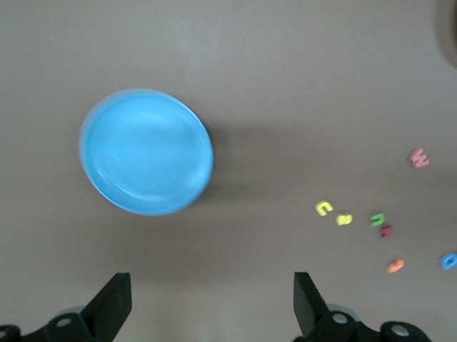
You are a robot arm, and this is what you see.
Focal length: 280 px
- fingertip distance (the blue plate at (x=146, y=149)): 32 centimetres
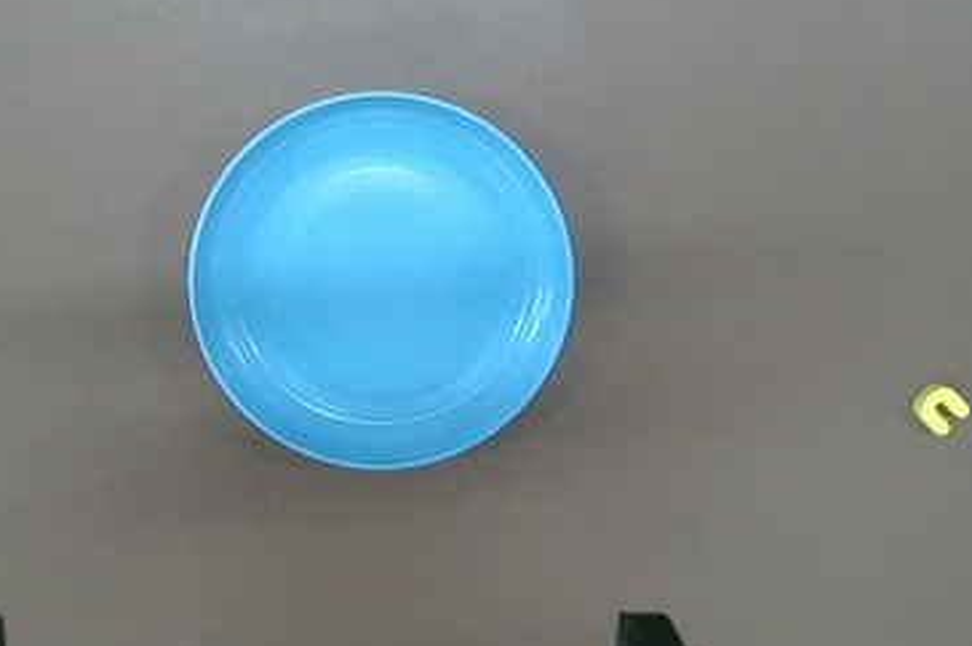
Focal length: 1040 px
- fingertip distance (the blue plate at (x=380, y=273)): 39 centimetres
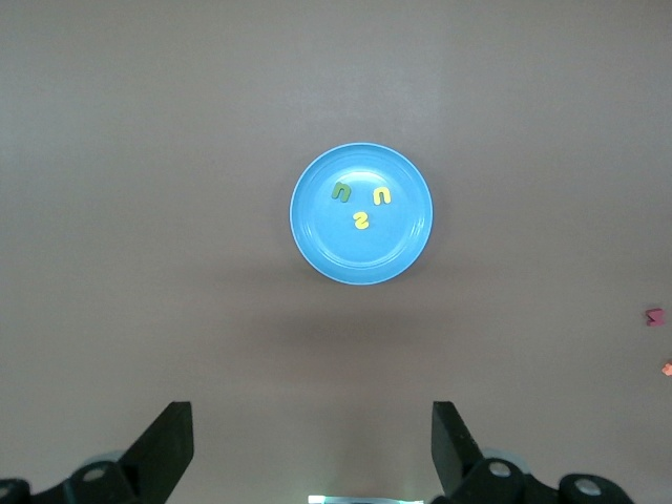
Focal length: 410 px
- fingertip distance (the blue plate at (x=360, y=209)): 44 centimetres
